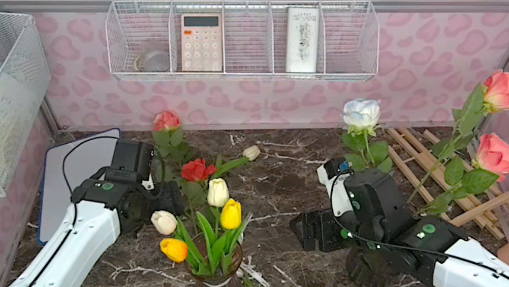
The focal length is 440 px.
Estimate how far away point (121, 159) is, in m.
0.677
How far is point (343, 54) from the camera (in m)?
1.037
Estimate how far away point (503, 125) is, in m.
1.176
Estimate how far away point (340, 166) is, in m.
0.716
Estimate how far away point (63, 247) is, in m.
0.519
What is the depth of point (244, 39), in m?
1.025
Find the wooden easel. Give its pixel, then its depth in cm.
(449, 182), 75.0 cm
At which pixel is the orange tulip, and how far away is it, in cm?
(176, 250), 64.8 cm
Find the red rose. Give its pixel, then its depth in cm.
(198, 169), 109.3 cm
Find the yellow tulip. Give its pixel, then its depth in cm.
(232, 211), 67.7 cm
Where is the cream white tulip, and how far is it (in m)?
(218, 191), 0.716 m
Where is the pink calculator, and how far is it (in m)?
(201, 46), 0.957 m
